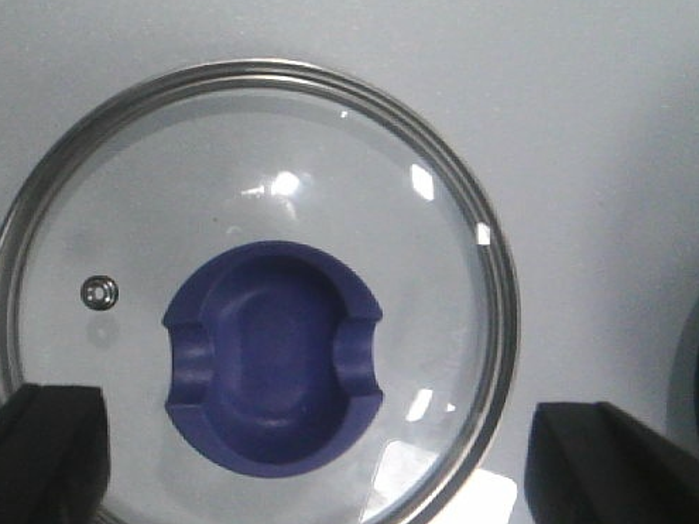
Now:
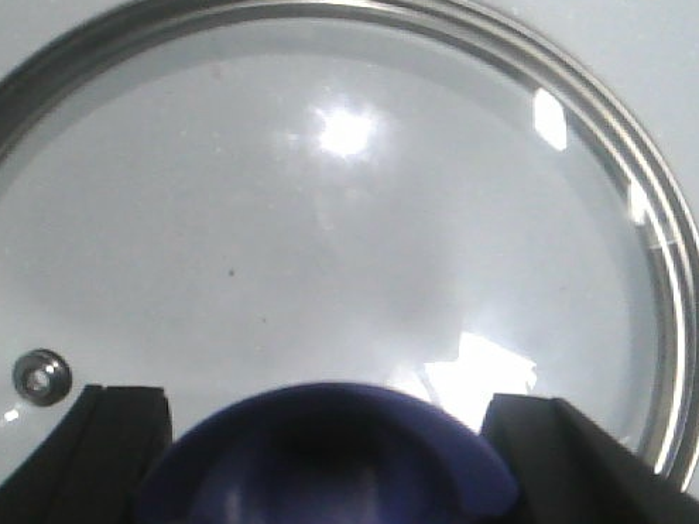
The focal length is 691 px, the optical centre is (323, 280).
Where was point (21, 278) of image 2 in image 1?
[88, 229]
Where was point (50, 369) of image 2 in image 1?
[105, 286]
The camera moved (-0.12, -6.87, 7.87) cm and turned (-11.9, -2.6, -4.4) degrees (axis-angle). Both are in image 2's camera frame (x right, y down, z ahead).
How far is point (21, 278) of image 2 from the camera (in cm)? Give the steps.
Match in image 1: (88, 229)
Lens distortion: small
Without the rotation = (88, 229) rotated by (11.9, 2.6, 4.4) degrees = (124, 65)
Shift in y = 65 - 278 = -213 px
Pixels from centre = 65 - 280 = -215 px
Depth = (focal length * move down - pixels from centre * move ahead) / shift = (691 * (-6.87) - (-215) * 7.87) / (-213) = (-4747.17 - (-1692.05)) / (-213) = -3055.12 / (-213) = 14.3 cm
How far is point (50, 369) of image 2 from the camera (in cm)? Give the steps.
Match in image 1: (105, 286)
Lens distortion: small
Without the rotation = (105, 286) rotated by (11.9, 2.6, 4.4) degrees = (140, 126)
Shift in y = 126 - 369 = -243 px
Pixels from centre = 126 - 280 = -154 px
Depth = (focal length * move down - pixels from centre * move ahead) / shift = (691 * (-6.87) - (-154) * 7.87) / (-243) = (-4747.17 - (-1211.98)) / (-243) = -3535.19 / (-243) = 14.5 cm
